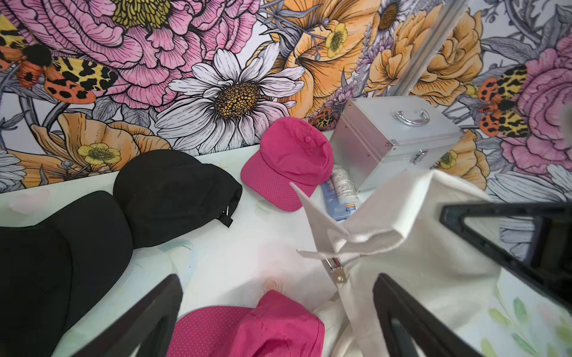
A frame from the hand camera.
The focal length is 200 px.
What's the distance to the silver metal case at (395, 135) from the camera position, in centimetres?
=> About 41 cm from the camera.
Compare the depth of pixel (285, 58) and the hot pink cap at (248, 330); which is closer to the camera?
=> The hot pink cap at (248, 330), it seems.
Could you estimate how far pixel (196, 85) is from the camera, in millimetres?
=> Estimated at 376 mm.
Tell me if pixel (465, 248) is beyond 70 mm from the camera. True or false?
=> true
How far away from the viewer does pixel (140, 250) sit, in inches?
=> 13 in from the camera.
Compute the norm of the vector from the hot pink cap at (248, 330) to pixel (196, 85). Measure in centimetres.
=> About 38 cm apart.
